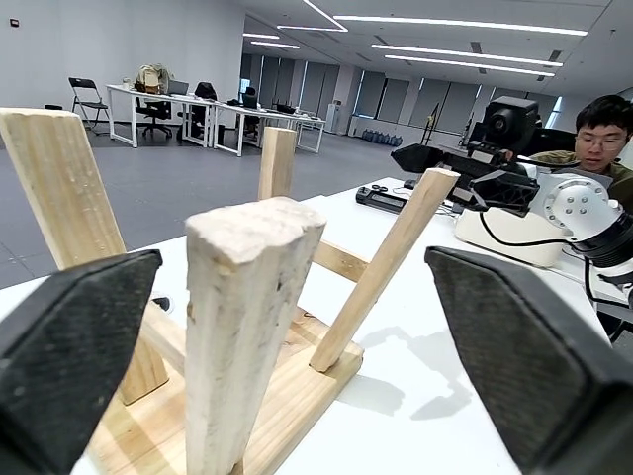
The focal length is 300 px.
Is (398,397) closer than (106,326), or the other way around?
(106,326)

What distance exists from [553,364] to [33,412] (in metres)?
0.108

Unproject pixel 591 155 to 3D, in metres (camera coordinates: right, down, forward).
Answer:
(0.948, -0.301, 1.000)

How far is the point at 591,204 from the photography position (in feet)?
1.095

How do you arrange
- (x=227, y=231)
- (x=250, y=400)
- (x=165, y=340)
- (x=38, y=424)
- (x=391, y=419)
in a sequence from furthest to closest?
(x=391, y=419)
(x=165, y=340)
(x=250, y=400)
(x=227, y=231)
(x=38, y=424)

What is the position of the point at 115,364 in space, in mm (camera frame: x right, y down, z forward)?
(-55, 34, 85)

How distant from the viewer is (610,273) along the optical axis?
36.3 centimetres

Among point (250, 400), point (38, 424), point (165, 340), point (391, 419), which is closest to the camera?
point (38, 424)

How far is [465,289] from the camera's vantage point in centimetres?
8.5

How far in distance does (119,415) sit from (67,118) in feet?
0.704

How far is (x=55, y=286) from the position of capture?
2.82 inches

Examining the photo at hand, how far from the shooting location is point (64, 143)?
143mm

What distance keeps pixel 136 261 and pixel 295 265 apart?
5.3 cm

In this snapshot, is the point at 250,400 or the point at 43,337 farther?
the point at 250,400

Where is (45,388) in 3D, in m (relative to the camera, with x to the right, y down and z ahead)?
(-0.057, 0.031, 0.064)

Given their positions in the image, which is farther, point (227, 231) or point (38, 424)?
point (227, 231)

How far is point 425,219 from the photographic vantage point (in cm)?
21.8

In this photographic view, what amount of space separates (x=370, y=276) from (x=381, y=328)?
0.176 meters

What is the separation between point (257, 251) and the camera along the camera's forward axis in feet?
0.298

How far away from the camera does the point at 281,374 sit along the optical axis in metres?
0.280

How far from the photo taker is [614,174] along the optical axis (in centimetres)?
100.6

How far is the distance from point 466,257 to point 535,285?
0.019 metres

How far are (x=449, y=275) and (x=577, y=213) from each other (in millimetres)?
359
